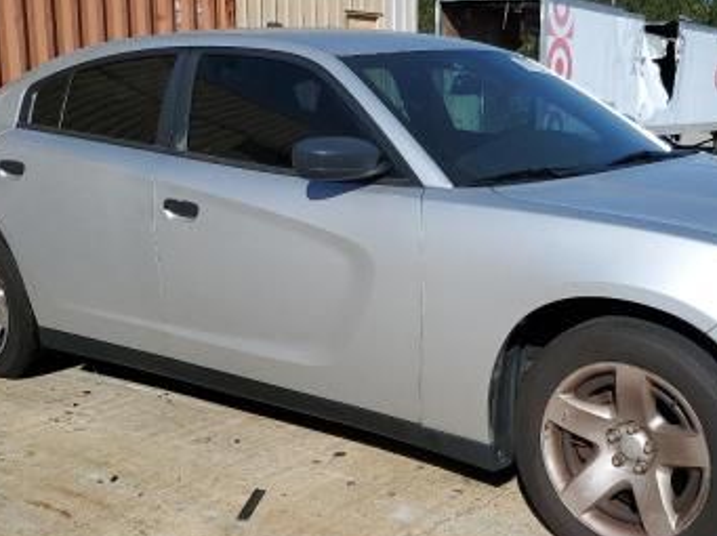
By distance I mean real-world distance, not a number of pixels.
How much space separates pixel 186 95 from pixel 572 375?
1988mm

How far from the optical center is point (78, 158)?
4477 mm

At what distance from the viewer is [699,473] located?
2.90 meters

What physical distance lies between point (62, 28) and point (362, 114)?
7295 mm

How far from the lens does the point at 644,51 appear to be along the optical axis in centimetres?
1747

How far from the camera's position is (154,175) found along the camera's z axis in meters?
4.17

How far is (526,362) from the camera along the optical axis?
3.34 metres

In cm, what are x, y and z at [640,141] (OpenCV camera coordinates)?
(114, -51, 424)

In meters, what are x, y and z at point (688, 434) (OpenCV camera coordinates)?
(0.92, 0.46, 2.88)

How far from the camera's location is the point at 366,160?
346cm

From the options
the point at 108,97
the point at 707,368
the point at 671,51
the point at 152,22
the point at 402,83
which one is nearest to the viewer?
the point at 707,368

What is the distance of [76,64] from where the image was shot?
474 cm

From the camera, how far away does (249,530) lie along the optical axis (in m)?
3.51

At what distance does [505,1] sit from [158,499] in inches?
498

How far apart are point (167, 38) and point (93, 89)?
392mm

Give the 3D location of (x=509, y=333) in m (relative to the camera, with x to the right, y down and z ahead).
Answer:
(0.46, 0.20, 3.21)

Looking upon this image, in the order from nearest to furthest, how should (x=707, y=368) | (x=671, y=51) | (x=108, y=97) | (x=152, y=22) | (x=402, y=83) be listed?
(x=707, y=368)
(x=402, y=83)
(x=108, y=97)
(x=152, y=22)
(x=671, y=51)

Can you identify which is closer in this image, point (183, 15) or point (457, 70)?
point (457, 70)

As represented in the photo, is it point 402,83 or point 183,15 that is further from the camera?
point 183,15

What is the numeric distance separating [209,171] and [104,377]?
5.18ft

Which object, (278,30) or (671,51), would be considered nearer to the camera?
(278,30)

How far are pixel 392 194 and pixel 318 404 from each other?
2.68 ft

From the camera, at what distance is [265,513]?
3613mm
